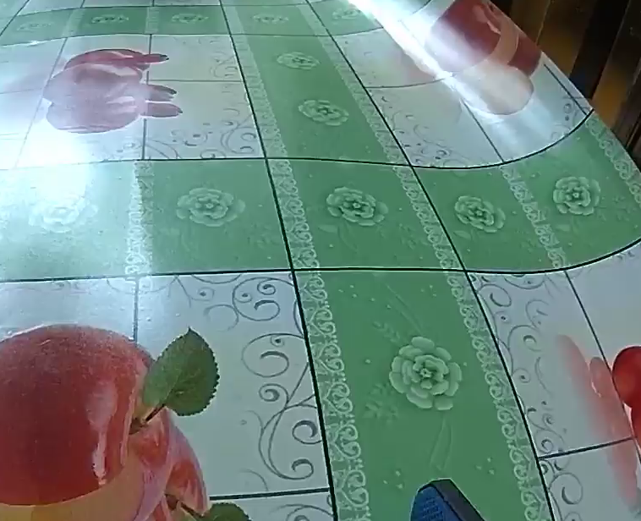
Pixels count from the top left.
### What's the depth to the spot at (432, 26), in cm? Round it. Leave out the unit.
29

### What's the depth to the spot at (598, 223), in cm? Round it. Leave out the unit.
20

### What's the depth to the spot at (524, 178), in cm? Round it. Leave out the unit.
22

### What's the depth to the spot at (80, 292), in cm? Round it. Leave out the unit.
14

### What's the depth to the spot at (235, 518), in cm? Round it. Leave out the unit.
11

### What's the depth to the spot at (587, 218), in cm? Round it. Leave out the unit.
20

